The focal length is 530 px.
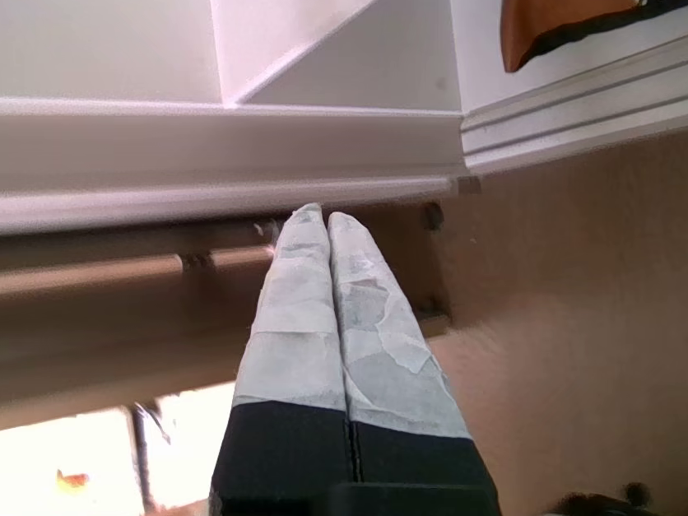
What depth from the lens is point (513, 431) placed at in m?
1.069

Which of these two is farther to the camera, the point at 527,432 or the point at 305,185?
the point at 527,432

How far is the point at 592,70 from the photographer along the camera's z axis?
78.0 cm

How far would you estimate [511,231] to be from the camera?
1.006 m

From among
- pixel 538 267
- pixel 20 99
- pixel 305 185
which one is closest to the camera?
pixel 20 99

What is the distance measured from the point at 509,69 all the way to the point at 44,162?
0.630 m

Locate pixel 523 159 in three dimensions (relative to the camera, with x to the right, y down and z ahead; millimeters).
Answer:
(295, -164, 923)

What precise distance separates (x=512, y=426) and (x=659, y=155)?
55.5cm

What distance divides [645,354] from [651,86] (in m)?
0.383

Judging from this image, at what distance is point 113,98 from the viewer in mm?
633

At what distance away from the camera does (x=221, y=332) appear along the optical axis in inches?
40.13

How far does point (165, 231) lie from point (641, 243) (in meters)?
0.764

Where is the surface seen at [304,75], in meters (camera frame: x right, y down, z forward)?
(-0.060, -0.271, 0.786)

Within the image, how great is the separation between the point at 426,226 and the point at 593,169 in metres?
0.376

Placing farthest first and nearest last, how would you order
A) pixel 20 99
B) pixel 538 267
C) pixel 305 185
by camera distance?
pixel 538 267 > pixel 305 185 > pixel 20 99

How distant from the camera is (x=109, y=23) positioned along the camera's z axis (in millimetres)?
630

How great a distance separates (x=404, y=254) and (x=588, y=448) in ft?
1.711

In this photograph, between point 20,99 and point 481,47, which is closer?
point 20,99

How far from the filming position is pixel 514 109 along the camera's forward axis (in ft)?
2.921

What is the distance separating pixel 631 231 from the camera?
0.836 metres

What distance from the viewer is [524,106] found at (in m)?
0.872

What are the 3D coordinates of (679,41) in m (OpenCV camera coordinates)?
(0.401, -0.262, 0.693)

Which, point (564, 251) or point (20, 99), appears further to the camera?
point (564, 251)
